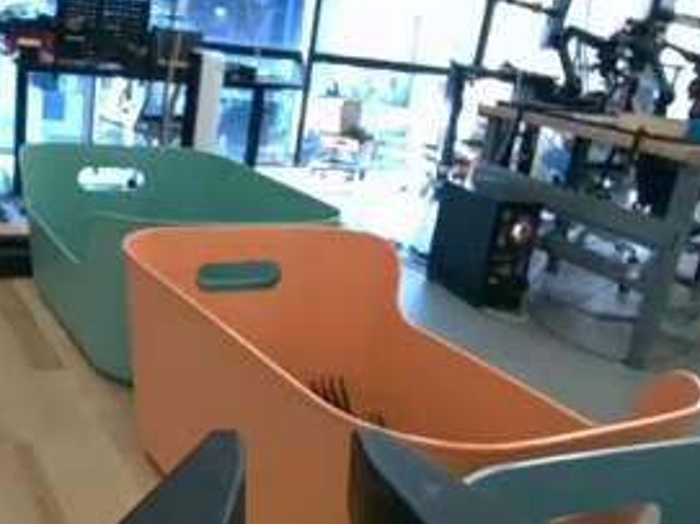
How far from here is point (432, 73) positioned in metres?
5.310

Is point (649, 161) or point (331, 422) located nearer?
point (331, 422)

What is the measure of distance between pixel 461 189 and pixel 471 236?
223 mm

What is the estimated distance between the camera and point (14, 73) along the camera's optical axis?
363.5 centimetres

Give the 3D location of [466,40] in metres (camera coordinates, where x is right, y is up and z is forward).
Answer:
(0.687, 1.351, 5.417)

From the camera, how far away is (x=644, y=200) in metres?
3.716

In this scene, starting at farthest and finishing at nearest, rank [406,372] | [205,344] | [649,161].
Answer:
[649,161]
[406,372]
[205,344]

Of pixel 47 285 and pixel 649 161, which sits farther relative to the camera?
pixel 649 161

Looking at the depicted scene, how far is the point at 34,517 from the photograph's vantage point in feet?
1.259

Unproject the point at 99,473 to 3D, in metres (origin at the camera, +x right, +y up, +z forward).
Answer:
(-0.135, -0.114, 0.433)

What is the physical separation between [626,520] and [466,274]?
3.508 meters

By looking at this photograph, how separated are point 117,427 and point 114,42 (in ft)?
11.659

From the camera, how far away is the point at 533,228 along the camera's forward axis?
3.774m

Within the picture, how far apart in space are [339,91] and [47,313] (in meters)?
4.639

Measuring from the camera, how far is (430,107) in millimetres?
5378

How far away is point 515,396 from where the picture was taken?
454 mm

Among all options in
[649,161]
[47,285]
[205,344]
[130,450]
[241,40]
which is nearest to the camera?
[205,344]

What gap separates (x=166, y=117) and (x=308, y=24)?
1490mm

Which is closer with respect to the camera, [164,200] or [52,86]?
[164,200]

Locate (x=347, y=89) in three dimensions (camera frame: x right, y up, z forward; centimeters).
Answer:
(-3.4, 102.7, 516.9)

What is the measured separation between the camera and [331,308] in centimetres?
54.1

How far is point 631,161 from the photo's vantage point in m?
3.515

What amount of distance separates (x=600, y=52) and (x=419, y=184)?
1.650m
